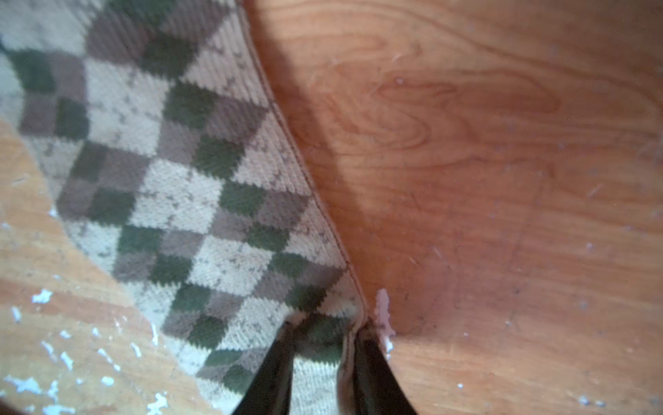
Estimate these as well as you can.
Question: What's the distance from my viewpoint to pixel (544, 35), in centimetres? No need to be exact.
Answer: About 7 centimetres.

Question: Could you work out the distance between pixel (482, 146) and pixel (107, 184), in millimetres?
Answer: About 123 millimetres.

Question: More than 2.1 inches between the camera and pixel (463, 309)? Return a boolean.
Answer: True

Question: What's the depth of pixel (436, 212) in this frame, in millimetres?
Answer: About 81 millimetres.

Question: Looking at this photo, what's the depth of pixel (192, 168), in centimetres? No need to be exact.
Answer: About 8 centimetres.

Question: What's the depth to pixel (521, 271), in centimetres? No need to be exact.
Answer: About 8 centimetres.

